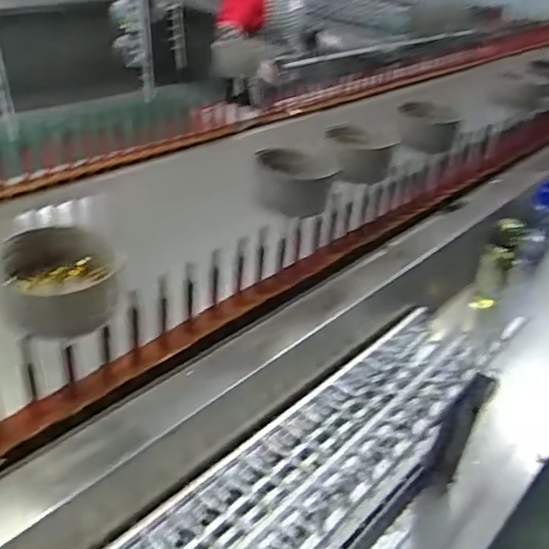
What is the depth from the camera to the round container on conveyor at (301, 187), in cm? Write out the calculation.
Opposite edges: (254, 174), (337, 174)
Real span across the line of sight ≈ 13.2 cm
Span in pixels = 337 - 254 = 83 px
Focal length ≈ 600 px
Depth = focal length * real span / span in pixels = 600 * 13.2 / 83 = 95.4 cm
